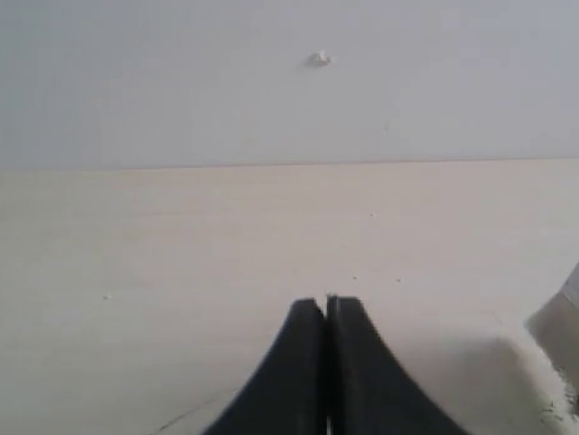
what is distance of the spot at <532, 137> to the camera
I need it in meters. 0.737 m.
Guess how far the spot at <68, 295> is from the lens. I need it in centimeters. 48.8 cm.
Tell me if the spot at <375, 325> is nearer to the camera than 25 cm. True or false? False.
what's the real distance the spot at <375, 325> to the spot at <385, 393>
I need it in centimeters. 39.6 cm.
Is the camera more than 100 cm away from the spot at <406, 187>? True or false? False.
